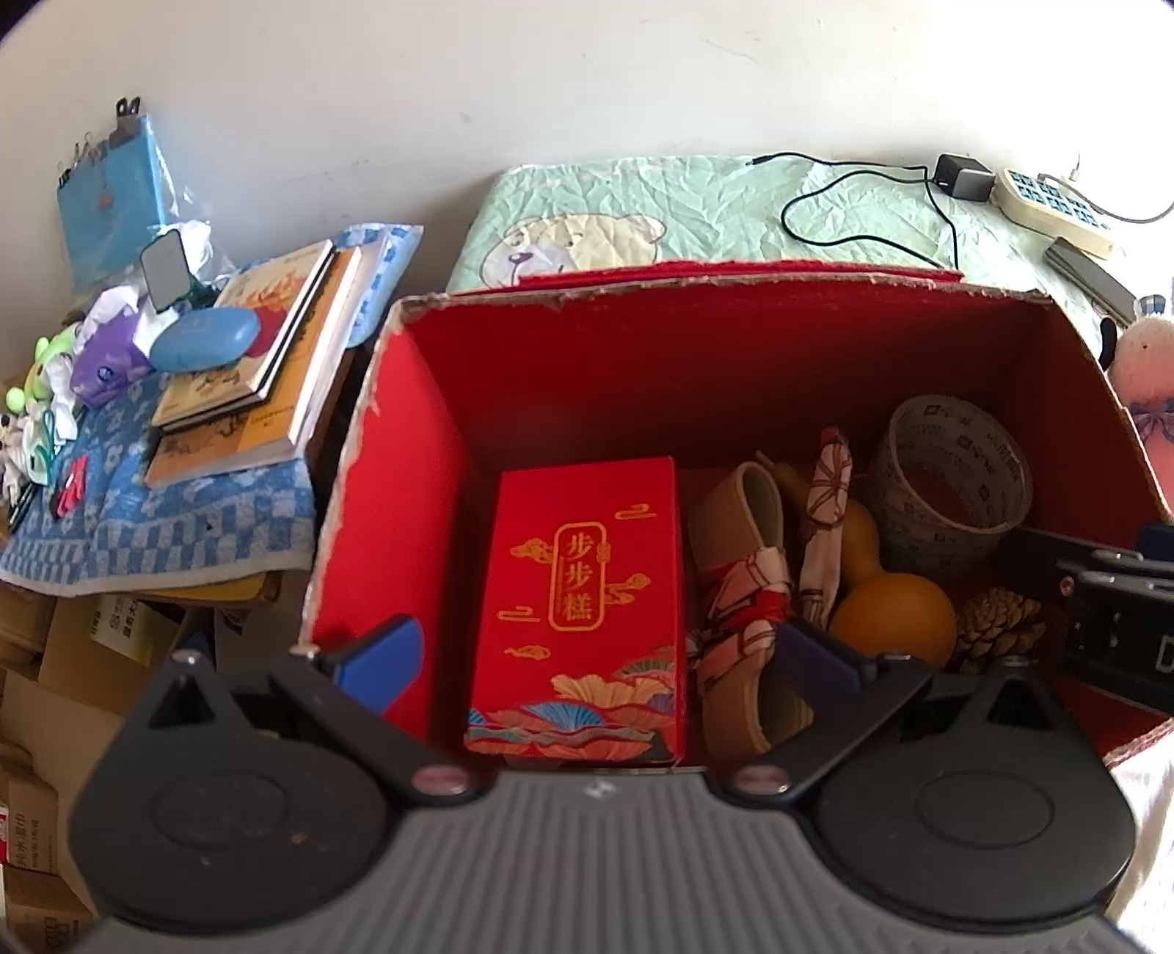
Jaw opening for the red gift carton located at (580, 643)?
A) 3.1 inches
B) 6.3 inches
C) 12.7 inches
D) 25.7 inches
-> A
